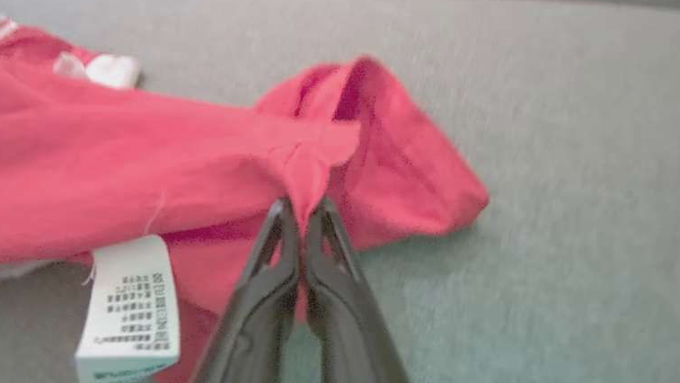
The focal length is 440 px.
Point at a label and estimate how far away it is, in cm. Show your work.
Position in the image: (130, 337)
Edge pixels: (85, 322), (177, 312)
Size in the image = sqrt((177 - 85)^2 + (322 - 312)^2) = 93 px
True size ≈ 2.4 cm
Distance from the camera = focal length * true size / size in the image = 440 * 2.4 / 93 = 11.4 cm
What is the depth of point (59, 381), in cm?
14.9
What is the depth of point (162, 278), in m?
0.124
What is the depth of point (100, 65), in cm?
25.2
